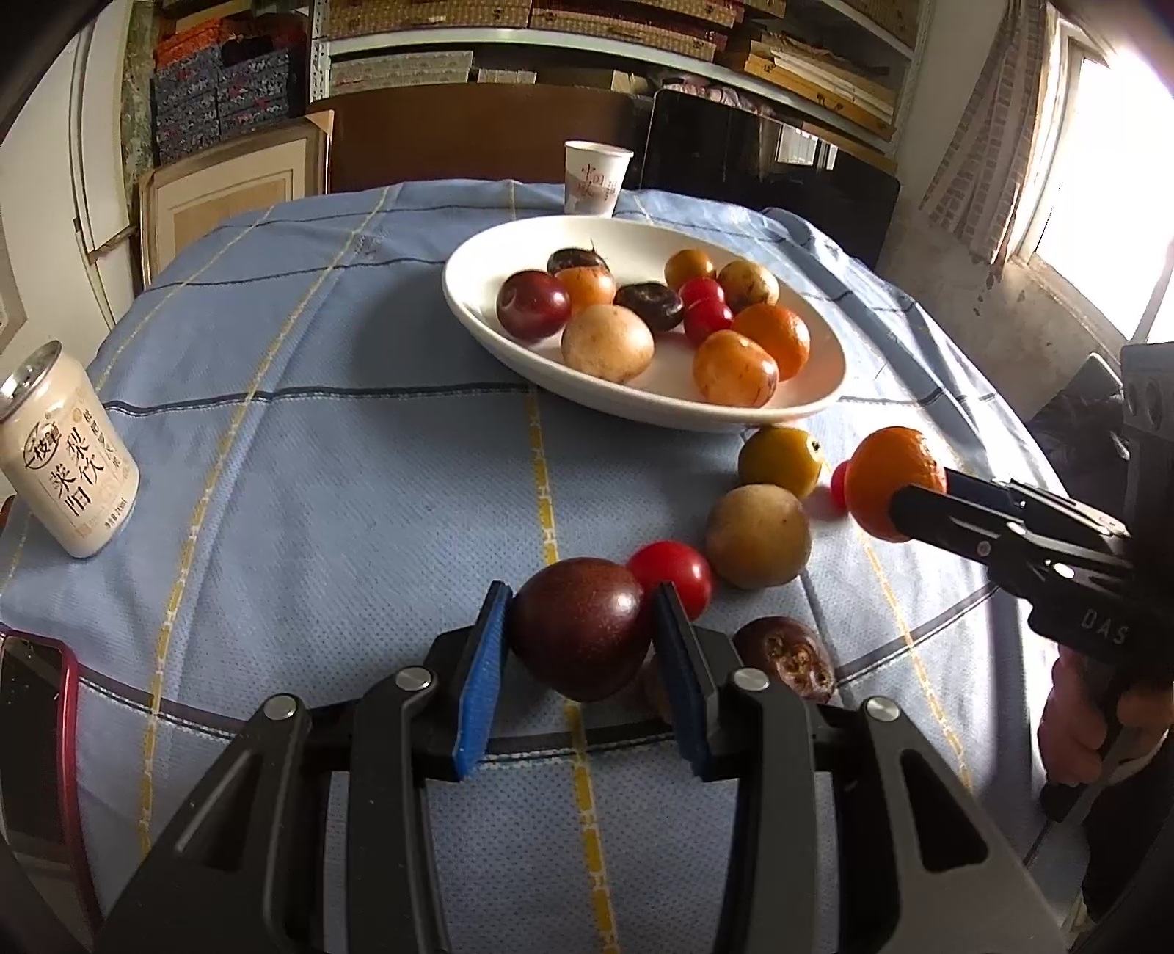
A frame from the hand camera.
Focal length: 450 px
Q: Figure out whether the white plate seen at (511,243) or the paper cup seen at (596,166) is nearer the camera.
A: white plate
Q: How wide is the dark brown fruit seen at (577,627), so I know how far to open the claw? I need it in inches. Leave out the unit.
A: 1.5
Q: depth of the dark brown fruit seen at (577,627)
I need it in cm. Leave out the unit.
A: 10.5
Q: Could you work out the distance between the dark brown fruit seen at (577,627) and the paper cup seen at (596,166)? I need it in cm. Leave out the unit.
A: 44.7
